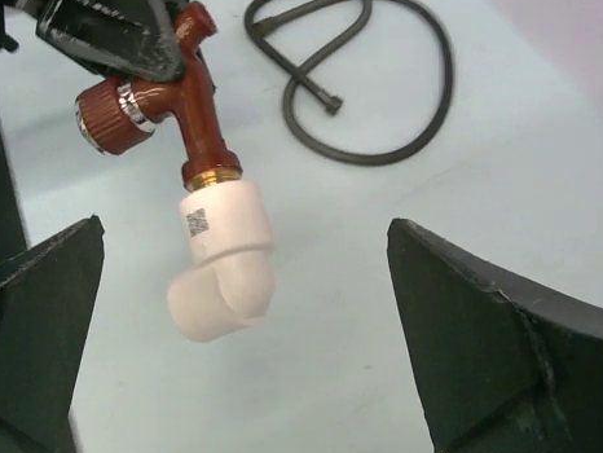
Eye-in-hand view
<question>The white elbow fitting stays where it is. Does the copper faucet need to be moved left or right to reach it?</question>
<answer>right</answer>
<question>What vertical direction in the picture is the copper faucet from the white elbow fitting, up or down?</question>
<answer>up</answer>
<question>Along the gripper's pointing axis, does a displacement of 5cm leave the fingertips short of the plane level with the copper faucet?</question>
<answer>Yes.</answer>
